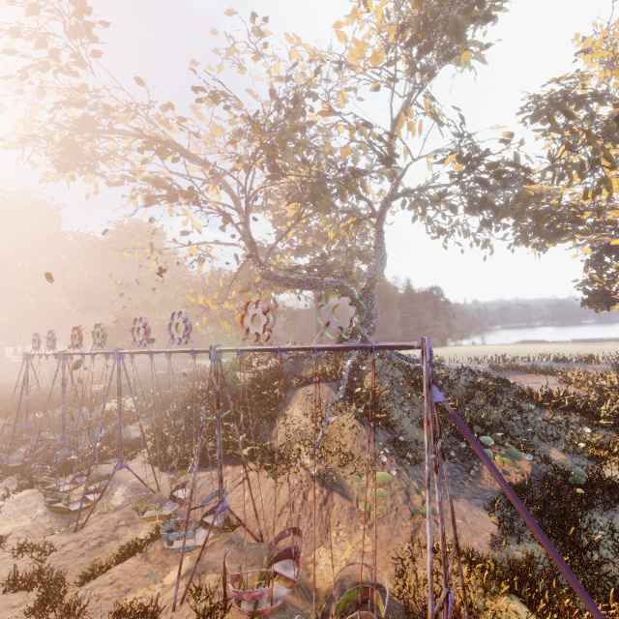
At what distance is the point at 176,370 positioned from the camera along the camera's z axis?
5225 centimetres

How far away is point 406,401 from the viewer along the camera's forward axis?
16.8m

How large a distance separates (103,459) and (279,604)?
1445cm

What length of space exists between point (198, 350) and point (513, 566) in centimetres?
1073

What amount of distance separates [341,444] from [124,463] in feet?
29.2

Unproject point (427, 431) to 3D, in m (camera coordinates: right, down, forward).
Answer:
(2.01, 2.08, 5.25)

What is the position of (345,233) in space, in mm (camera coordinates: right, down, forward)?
(4911, -10280, 41906)

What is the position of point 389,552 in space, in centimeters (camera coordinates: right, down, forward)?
(245, 747, 950)

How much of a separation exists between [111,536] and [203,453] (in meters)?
5.13

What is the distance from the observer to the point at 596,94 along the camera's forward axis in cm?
2589

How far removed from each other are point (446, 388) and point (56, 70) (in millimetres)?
26664

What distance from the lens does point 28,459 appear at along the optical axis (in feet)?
56.7

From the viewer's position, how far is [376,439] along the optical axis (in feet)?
45.5

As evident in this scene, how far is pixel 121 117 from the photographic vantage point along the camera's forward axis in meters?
17.1

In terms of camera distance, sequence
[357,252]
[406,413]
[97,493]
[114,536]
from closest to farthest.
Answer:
[114,536] < [97,493] < [406,413] < [357,252]

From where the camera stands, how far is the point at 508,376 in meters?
33.0

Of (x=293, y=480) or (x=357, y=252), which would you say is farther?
(x=357, y=252)

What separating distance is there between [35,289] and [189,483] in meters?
69.4

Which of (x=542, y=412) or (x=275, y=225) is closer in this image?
(x=542, y=412)

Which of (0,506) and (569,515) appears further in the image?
(0,506)

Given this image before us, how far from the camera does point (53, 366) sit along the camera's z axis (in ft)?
234

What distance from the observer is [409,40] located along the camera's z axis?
21.0 m

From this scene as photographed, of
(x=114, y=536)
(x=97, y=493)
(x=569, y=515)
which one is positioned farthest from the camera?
(x=97, y=493)
